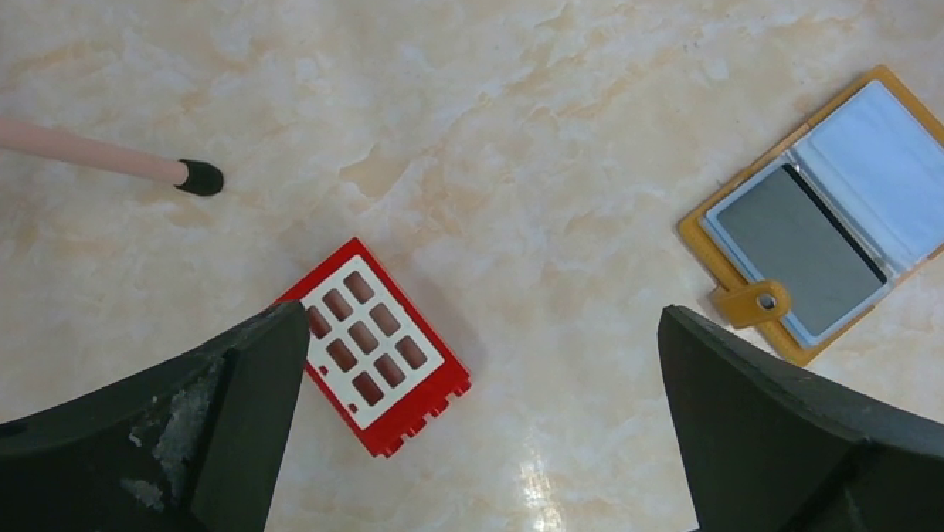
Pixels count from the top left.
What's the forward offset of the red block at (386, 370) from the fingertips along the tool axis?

71 millimetres.

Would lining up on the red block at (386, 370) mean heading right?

Nope.

